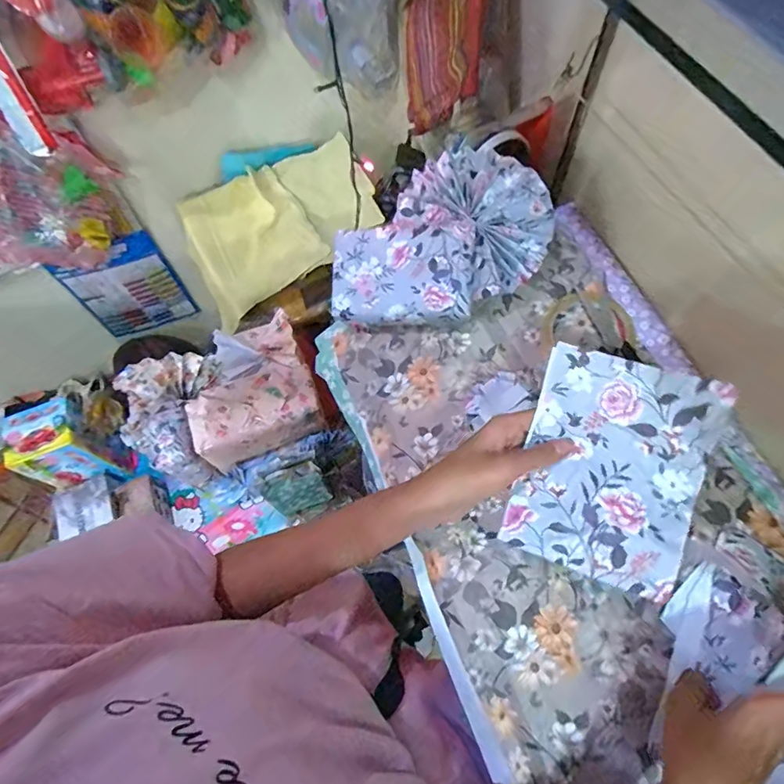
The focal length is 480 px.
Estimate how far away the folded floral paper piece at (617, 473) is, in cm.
34.7
